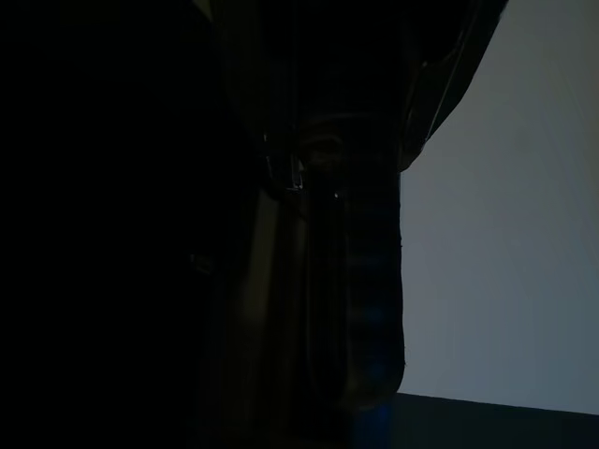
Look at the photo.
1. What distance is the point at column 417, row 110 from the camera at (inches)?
2.9 in
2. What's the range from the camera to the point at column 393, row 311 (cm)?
6.2 cm
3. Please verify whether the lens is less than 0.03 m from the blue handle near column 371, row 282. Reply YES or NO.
NO
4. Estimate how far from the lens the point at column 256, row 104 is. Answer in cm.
6.9 cm
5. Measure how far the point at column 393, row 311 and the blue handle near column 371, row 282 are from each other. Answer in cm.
0.6 cm
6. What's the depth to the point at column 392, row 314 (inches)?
2.4 in
